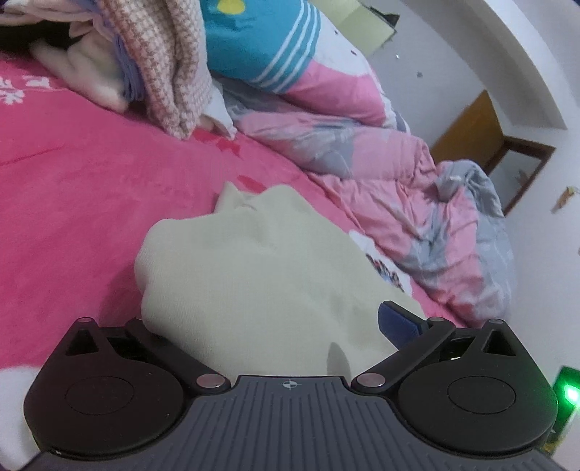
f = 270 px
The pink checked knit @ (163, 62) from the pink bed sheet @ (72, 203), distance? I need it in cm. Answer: The distance is about 21.3cm.
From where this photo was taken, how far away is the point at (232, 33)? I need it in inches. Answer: The camera is 16.0in from the point at (232, 33).
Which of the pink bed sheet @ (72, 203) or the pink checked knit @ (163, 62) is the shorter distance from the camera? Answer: The pink bed sheet is closer to the camera.
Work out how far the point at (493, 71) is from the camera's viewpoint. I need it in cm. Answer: It's about 179.5cm away.
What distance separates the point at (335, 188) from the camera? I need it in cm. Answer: 59.1cm or so.
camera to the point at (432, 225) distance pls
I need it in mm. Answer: That's 623mm.
